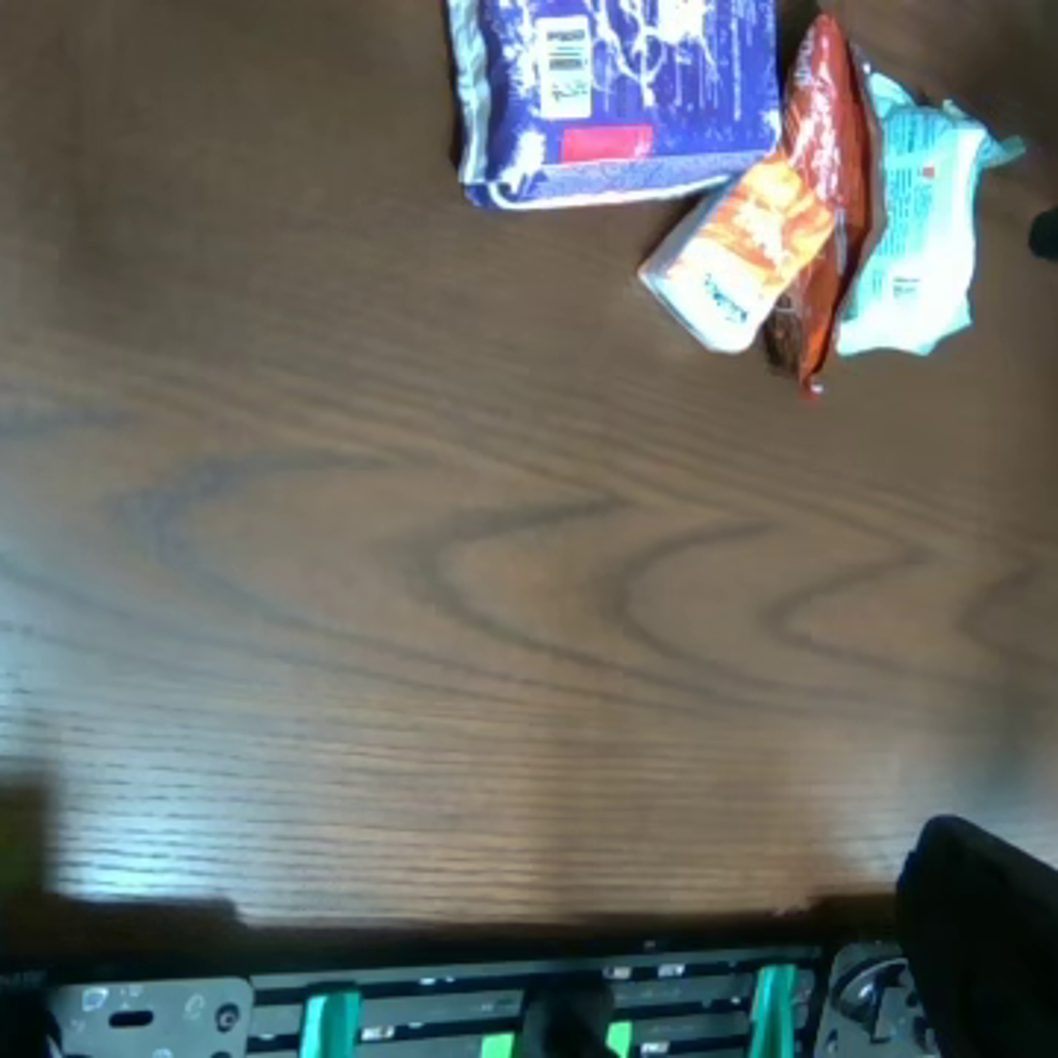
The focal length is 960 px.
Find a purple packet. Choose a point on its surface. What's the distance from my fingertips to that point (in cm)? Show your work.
Where the fingertips would meet: pixel (430, 869), depth ~ 9.5 cm
Purple packet: pixel (621, 92), depth ~ 34.7 cm
Ahead = object depth - fingertip depth = 34.7 - 9.5 = 25.2 cm
Right of the fingertips ~ 6.7 cm
Down from the fingertips ~ -19.4 cm
Total distance = sqrt(ahead**2 + right**2 + down**2) = sqrt(25.2**2 + 6.7**2 + (-19.4)**2) = 32.5 cm
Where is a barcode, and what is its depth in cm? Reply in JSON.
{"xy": [562, 57], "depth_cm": 33.8}
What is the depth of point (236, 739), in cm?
37.6
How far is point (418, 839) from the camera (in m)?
0.415
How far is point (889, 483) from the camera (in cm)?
50.4
